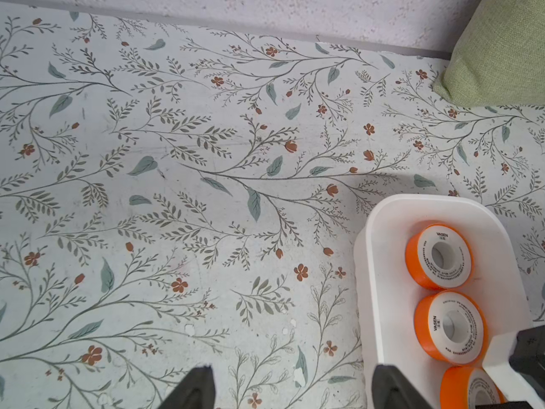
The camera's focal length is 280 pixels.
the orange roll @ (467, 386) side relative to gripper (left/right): Right.
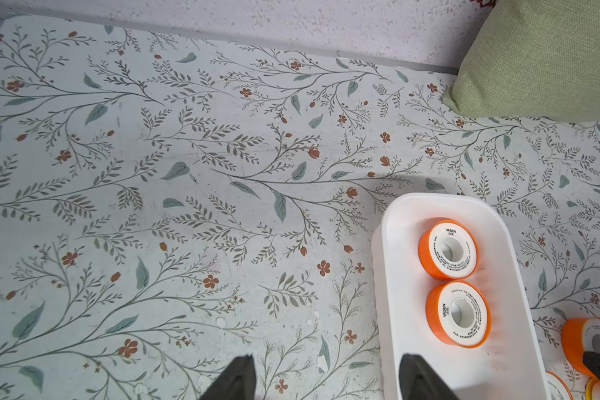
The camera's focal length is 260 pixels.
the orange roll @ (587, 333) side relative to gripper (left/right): Right.
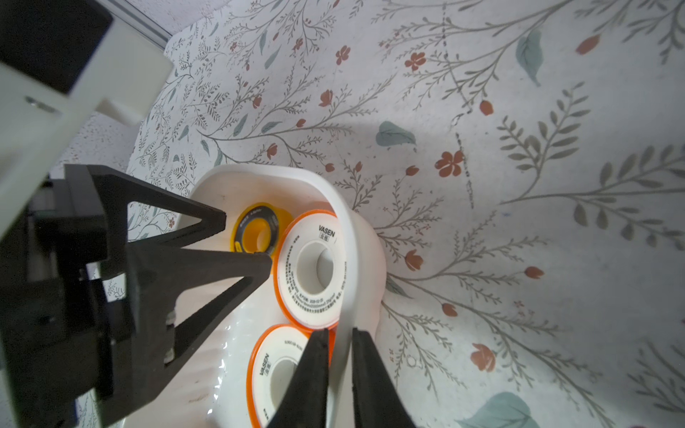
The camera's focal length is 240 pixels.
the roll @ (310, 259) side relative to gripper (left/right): Left.
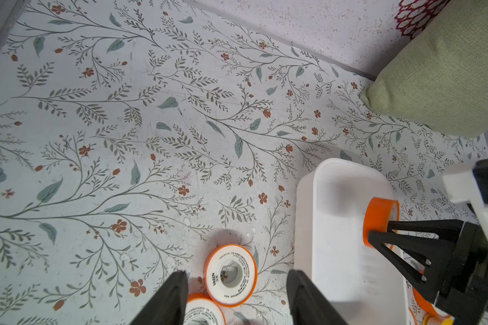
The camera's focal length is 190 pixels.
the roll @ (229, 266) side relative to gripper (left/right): Left.
